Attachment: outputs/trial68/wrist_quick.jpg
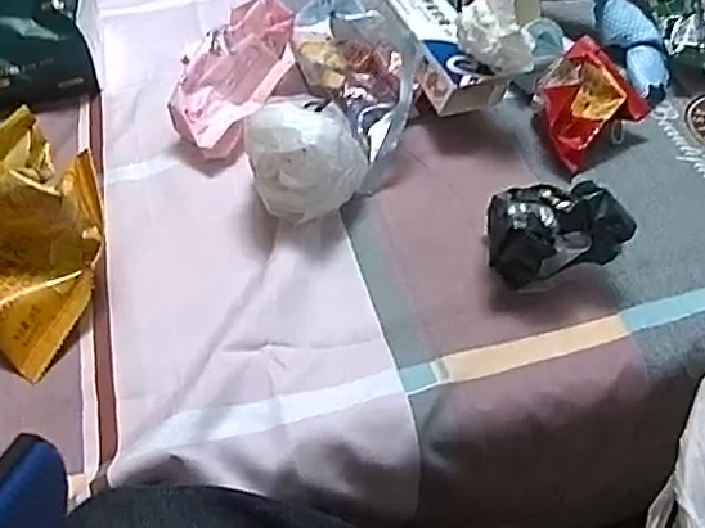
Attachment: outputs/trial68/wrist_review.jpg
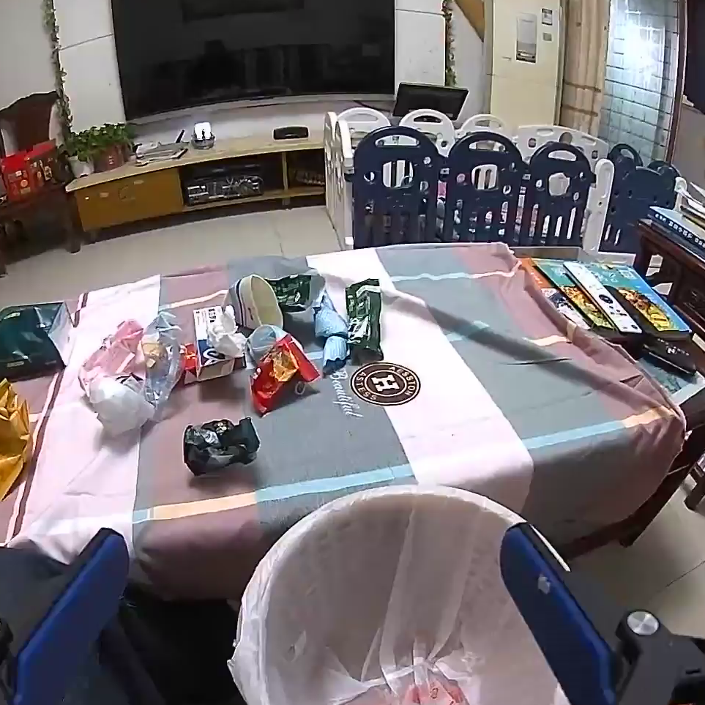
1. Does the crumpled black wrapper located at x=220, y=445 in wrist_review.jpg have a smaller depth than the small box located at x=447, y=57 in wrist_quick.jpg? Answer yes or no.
Yes
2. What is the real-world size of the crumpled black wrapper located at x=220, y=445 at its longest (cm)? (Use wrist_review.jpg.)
Roughly 7.5 cm
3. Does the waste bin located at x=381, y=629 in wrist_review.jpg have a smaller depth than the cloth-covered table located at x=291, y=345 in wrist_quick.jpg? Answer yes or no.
No
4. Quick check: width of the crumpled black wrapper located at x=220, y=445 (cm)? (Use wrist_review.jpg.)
Roughly 4.9 cm
